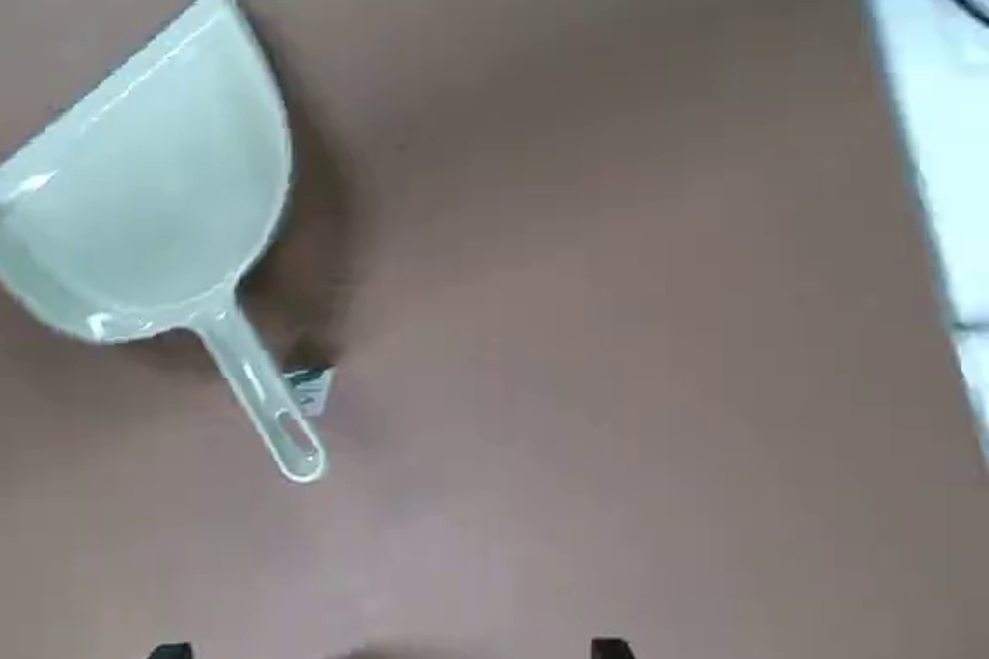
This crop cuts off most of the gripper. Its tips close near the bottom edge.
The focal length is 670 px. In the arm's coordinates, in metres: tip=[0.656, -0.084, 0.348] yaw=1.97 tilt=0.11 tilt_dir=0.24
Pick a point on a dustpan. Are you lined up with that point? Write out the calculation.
Dustpan: at (124, 222)
Going straight down, the gripper lands at: (434, 378)
Gap right in the picture ≈ -0.216 m
Gap up in the picture ≈ 0.112 m
Picture right, in the arm's axes = (cos(yaw), sin(yaw)) = (cos(1.97), sin(1.97)) = (-0.389, 0.921)
Picture up, in the arm's axes = (-sin(yaw), cos(yaw)) = (-0.921, -0.389)
Move = gap right × picture right + gap up × picture up = -0.216 × (-0.389, 0.921) + 0.112 × (-0.921, -0.389) = (-0.019, -0.243) m
New position = tip + move = (0.656, -0.084) + (-0.019, -0.243) = (0.637, -0.327) m
Distance to move = √((-0.019)² + (-0.243)²) = 0.244 m
Lined up (within 0.02 m)? 0.244 ≥ 0.02, so no
